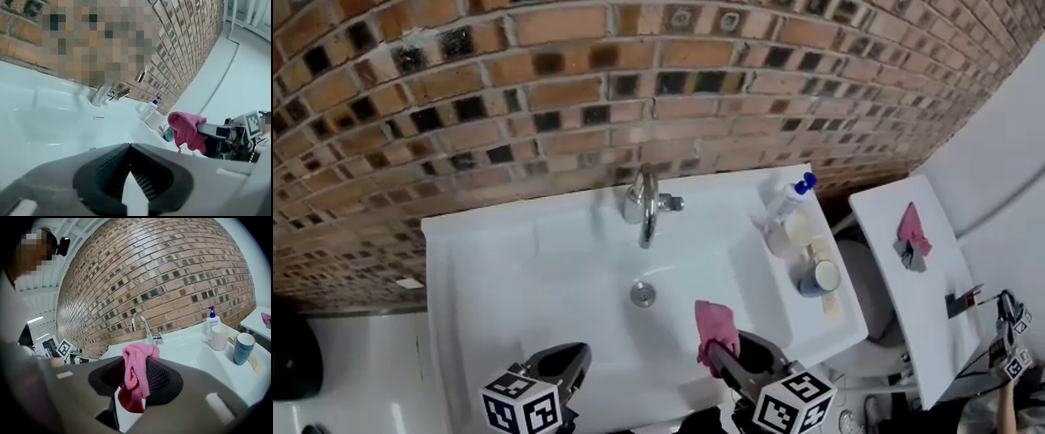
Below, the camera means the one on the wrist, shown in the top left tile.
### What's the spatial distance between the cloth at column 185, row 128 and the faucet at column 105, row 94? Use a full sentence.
The distance from the cloth at column 185, row 128 to the faucet at column 105, row 94 is 30.4 cm.

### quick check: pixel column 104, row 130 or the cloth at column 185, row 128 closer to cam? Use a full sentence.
Between the cloth at column 185, row 128 and pixel column 104, row 130, the nearer to the camera turns out to be the cloth at column 185, row 128.

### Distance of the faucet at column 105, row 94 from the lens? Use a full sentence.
Looking through the camera, the faucet at column 105, row 94 is about 37.8 cm away.

